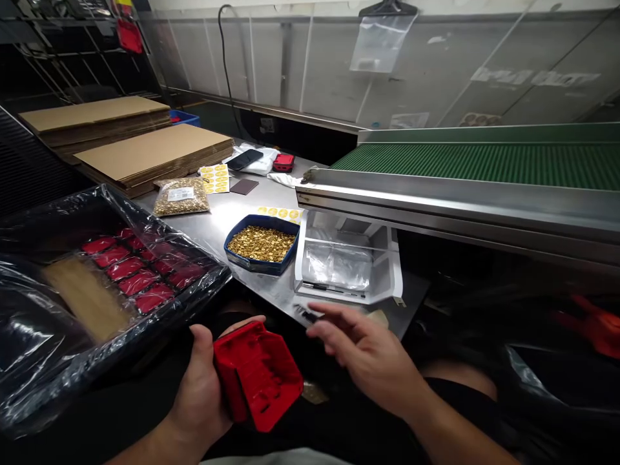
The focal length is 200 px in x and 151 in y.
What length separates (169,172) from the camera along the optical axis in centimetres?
62.6

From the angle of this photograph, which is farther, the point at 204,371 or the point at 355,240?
the point at 355,240

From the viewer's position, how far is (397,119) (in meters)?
0.632

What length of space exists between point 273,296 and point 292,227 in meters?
0.231

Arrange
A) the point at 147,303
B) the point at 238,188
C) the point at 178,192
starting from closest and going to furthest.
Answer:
the point at 147,303 < the point at 178,192 < the point at 238,188

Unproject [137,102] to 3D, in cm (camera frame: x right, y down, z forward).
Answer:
(-72.5, -73.1, 71.4)

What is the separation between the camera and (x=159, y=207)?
21.08 inches

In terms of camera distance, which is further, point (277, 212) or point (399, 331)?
point (277, 212)

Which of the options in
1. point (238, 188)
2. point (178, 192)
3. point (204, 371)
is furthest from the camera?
point (238, 188)

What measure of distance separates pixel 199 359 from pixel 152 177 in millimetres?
729

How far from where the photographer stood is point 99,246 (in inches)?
20.19

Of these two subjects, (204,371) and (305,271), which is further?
(305,271)

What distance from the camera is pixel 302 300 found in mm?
447

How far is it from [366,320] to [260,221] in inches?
14.68

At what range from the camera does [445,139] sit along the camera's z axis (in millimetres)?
667

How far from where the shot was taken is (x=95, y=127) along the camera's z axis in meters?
0.636

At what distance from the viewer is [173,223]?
54.8 cm

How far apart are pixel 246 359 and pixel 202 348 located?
75 millimetres

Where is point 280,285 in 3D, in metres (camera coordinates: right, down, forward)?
(-0.072, 0.165, 0.471)

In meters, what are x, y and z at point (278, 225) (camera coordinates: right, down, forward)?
(-0.086, -0.027, 0.531)

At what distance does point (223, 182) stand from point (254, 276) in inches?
18.79

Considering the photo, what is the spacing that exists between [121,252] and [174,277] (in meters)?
0.223

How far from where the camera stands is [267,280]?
47.4cm
